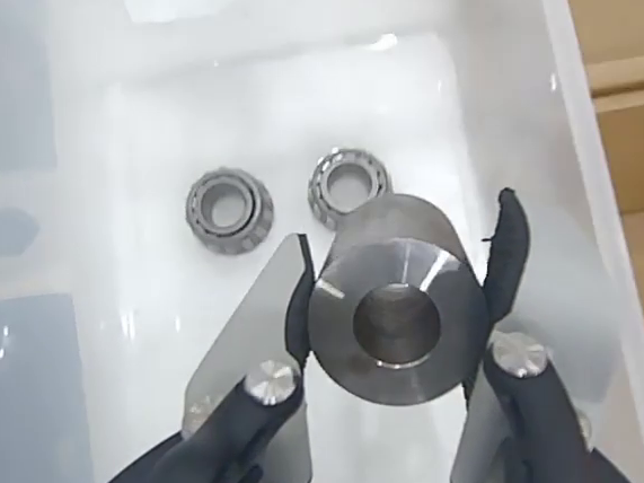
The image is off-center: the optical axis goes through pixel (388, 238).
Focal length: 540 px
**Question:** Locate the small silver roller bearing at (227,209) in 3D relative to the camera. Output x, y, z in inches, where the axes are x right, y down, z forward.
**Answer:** (-2.7, -0.6, 9.5)

